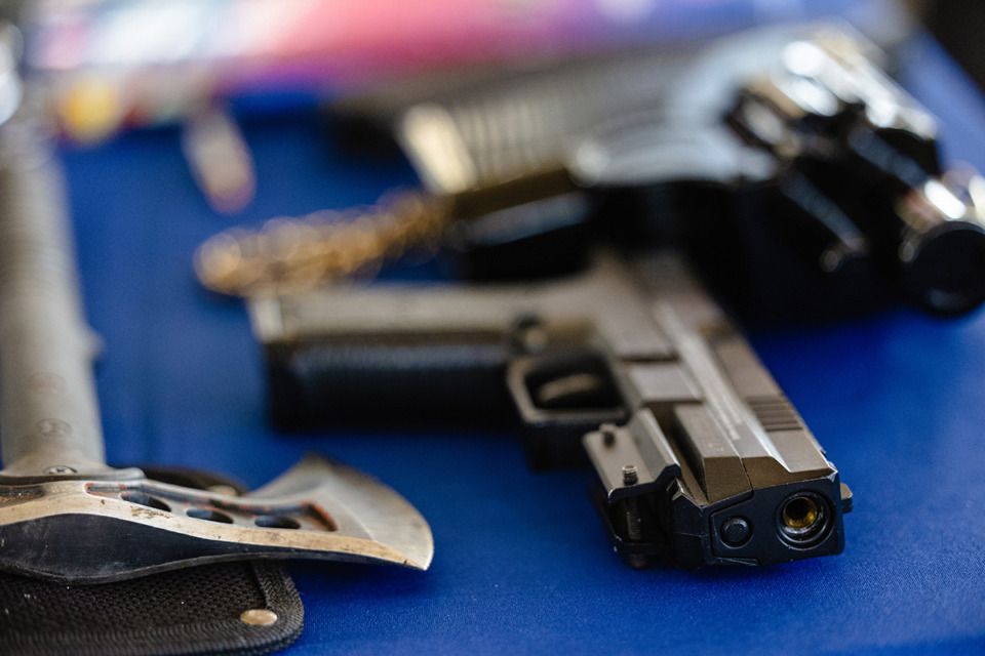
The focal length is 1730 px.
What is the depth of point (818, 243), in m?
0.528
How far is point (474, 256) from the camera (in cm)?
58.7
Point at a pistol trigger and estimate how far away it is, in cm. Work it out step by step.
Pixel: (572, 392)
Opposite edges: (534, 398), (608, 384)
Size in pixels = √((608 - 534)² + (398 - 384)²) = 75 px
Real size ≈ 2.2 cm
Distance from the camera = focal length · real size / size in pixels = 1730 · 2.2 / 75 = 50.7 cm
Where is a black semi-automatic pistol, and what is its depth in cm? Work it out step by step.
Pixel: (587, 383)
Opposite edges: (250, 301), (850, 494)
Size in pixels = √((850 - 250)² + (494 - 301)²) = 630 px
Real size ≈ 18.3 cm
Distance from the camera = focal length · real size / size in pixels = 1730 · 18.3 / 630 = 50.3 cm
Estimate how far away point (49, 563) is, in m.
0.419
